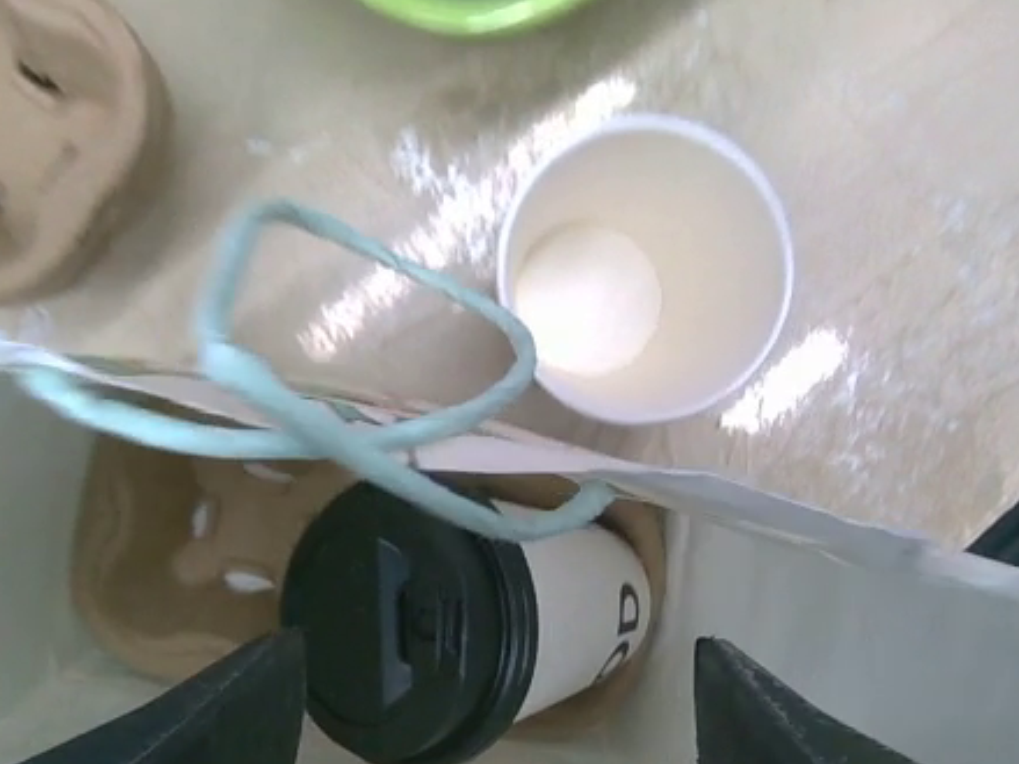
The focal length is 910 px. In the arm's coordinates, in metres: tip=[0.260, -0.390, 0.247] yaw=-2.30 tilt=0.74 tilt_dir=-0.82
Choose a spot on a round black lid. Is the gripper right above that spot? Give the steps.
Round black lid: pixel (416, 609)
Going straight down, the gripper lands at: (478, 548)
Error right in the picture ≈ -0.017 m
Error up in the picture ≈ -0.018 m
Picture right, in the arm's axes = (cos(yaw), sin(yaw)) = (cos(-2.30), sin(-2.30)) = (-0.666, -0.746)
Picture up, in the arm's axes = (-sin(yaw), cos(yaw)) = (0.746, -0.666)
Move = error right × picture right + error up × picture up = -0.017 × (-0.666, -0.746) + (-0.018) × (0.746, -0.666) = (-0.002, 0.025) m
New position = tip + move = (0.260, -0.390) + (-0.002, 0.025) = (0.258, -0.365) m
Length of the move = √((-0.002)² + 0.025²) = 0.025 m
Lined up (within 0.02 m)? 0.025 ≥ 0.02, so no
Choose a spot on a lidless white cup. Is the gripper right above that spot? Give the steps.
Lidless white cup: pixel (662, 179)
Going straight down, the gripper lands at: (478, 548)
Error right in the picture ≈ 0.062 m
Error up in the picture ≈ 0.114 m
Picture right, in the arm's axes = (cos(yaw), sin(yaw)) = (cos(-2.30), sin(-2.30)) = (-0.666, -0.746)
Picture up, in the arm's axes = (-sin(yaw), cos(yaw)) = (0.746, -0.666)
Move = error right × picture right + error up × picture up = 0.062 × (-0.666, -0.746) + 0.114 × (0.746, -0.666) = (0.044, -0.122) m
New position = tip + move = (0.260, -0.390) + (0.044, -0.122) = (0.304, -0.512) m
Length of the move = √(0.044² + (-0.122)²) = 0.130 m
Lined up (within 0.02 m)? 0.130 ≥ 0.02, so no
